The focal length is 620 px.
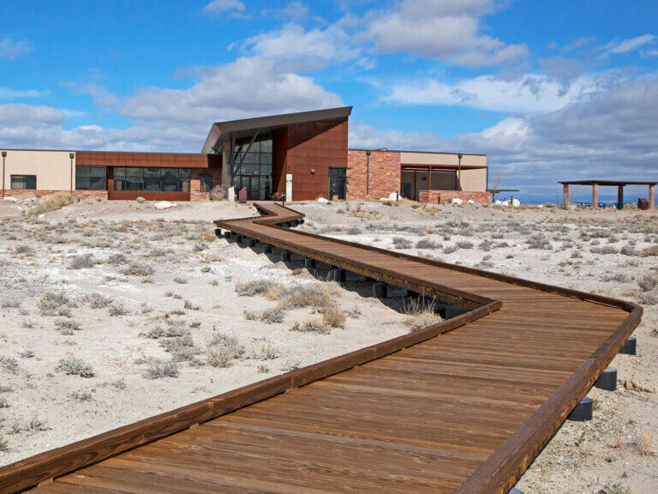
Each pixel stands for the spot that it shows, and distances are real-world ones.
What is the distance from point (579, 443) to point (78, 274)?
12402 mm

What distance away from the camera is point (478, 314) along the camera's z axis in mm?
8568

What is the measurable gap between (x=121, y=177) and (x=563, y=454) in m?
48.8

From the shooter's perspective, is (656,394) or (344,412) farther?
(656,394)

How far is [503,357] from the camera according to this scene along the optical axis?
6.46m

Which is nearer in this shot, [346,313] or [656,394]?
[656,394]

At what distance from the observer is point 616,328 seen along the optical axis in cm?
778

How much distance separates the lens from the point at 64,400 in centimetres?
679

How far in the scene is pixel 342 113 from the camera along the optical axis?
1695 inches

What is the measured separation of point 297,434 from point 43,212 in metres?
38.2

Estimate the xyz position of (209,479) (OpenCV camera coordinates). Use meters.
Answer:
(-0.67, 1.31, 3.47)

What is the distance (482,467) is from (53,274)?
13.4 meters

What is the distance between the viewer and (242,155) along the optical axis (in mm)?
45387

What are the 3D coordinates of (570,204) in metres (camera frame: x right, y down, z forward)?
(20.47, -3.61, 53.65)

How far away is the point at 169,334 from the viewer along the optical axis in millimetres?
9578

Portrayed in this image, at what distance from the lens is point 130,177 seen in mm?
50106

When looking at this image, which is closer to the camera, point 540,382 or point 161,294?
point 540,382

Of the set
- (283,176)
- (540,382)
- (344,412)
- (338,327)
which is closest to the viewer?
(344,412)

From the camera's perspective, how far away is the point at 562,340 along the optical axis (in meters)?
7.29

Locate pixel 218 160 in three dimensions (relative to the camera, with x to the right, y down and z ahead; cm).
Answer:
(-911, -713, 5089)

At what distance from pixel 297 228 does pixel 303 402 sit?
2448 centimetres

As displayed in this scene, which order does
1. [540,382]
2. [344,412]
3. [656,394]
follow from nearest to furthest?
[344,412]
[540,382]
[656,394]

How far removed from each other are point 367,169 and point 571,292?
3623cm
